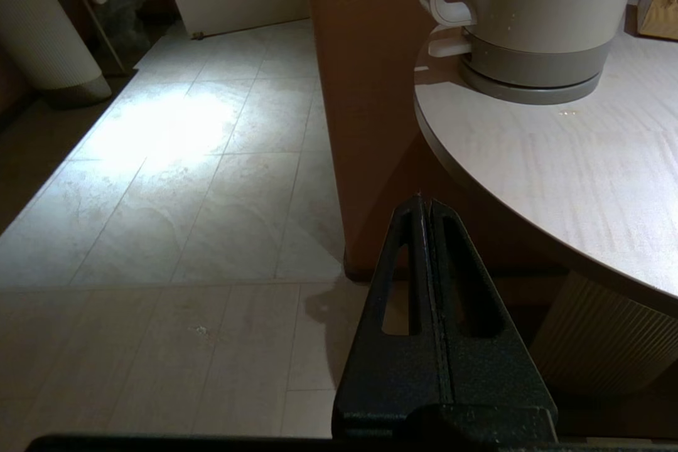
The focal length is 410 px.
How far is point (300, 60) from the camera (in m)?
1.874
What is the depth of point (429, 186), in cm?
86.3
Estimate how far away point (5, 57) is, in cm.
157.4
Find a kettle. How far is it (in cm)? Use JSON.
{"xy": [533, 43], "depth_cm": 33.9}
